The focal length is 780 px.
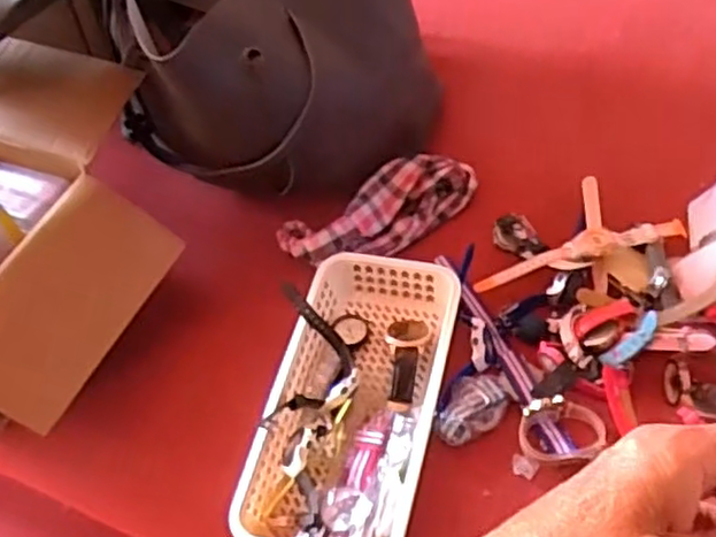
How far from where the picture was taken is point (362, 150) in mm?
822

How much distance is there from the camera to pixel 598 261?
712mm

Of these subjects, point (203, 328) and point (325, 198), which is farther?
point (325, 198)

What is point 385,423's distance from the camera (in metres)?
0.63

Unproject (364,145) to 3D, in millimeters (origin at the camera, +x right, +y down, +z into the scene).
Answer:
(8, -128, 820)

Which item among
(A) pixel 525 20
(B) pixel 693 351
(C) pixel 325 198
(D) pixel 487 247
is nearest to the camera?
(B) pixel 693 351

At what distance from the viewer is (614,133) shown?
81.0 centimetres

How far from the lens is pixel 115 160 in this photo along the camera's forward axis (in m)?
0.74

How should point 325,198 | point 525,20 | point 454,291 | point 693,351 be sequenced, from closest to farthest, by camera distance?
point 693,351 → point 454,291 → point 325,198 → point 525,20

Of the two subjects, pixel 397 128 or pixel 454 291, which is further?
pixel 397 128

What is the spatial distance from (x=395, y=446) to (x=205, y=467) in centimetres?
20.2

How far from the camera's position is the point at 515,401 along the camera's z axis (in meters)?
0.65

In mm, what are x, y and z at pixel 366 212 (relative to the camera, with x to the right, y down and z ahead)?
(9, -54, 754)

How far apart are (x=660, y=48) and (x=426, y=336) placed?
49.9 centimetres

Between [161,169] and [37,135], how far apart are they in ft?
0.37

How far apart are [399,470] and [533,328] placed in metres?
0.19

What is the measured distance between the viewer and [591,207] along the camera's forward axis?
0.74 metres

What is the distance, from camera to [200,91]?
0.67m

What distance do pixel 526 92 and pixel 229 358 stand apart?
0.45 metres

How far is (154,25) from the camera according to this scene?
73.8 cm

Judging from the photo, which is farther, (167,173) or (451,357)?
(167,173)

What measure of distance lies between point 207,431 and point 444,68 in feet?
1.66

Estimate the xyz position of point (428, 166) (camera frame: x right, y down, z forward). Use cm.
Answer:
(7.2, -10.3, 78.8)
